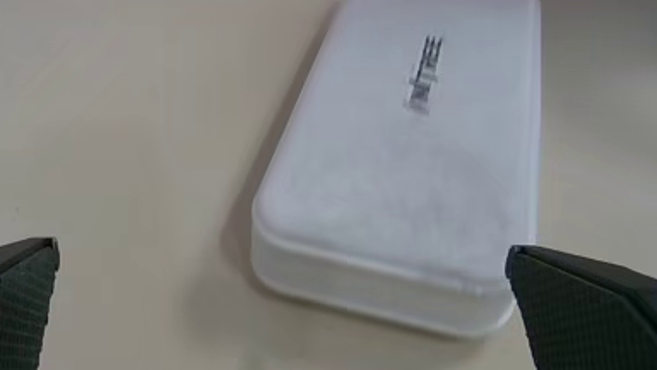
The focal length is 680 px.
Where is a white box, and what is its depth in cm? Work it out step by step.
Location: (409, 144)
Edge pixels: (292, 112), (538, 174)
Span in the image = sqrt((538 - 292)**2 + (174 - 112)**2) = 254 px
Actual span ~ 6.9 cm
Distance from the camera = focal length * actual span / span in the image = 680 * 6.9 / 254 = 18.5 cm
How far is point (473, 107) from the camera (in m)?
0.196
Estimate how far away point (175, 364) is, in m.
0.175
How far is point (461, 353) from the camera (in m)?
0.173
